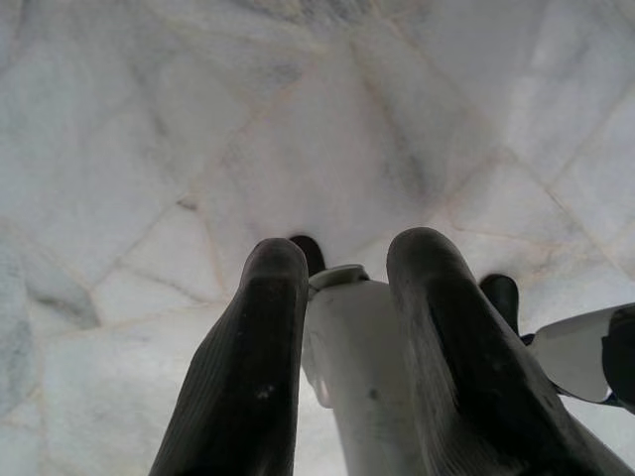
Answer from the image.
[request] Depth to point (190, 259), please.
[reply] 63cm
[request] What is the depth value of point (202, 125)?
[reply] 62cm
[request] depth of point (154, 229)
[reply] 63cm
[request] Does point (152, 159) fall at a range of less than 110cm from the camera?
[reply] yes
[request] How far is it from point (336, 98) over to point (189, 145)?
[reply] 24cm
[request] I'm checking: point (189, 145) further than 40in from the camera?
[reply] no
